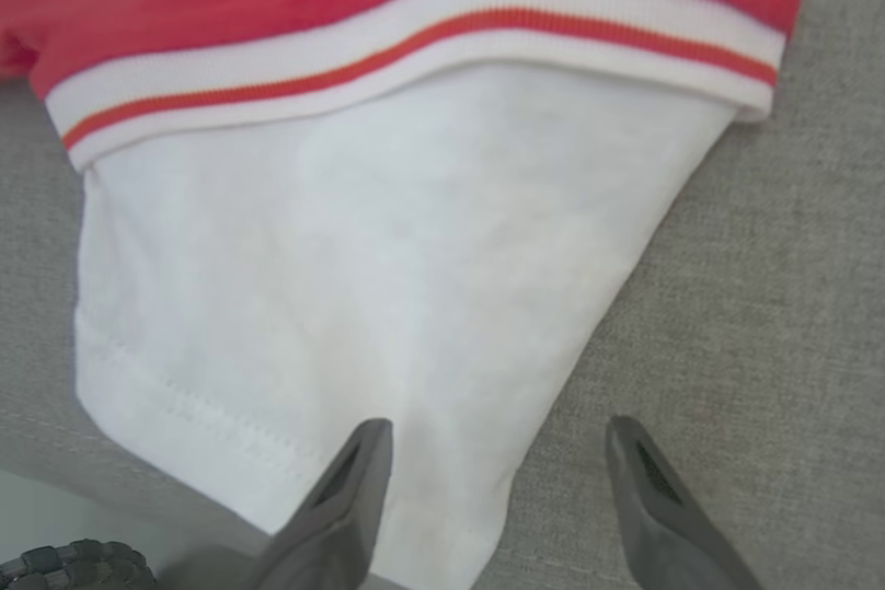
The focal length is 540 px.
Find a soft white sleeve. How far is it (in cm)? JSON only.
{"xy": [354, 264], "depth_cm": 10.7}
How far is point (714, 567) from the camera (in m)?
0.07
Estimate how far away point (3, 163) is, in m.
0.14
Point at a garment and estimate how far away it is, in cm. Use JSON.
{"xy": [388, 160], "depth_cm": 10.0}
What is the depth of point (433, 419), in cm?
10.8
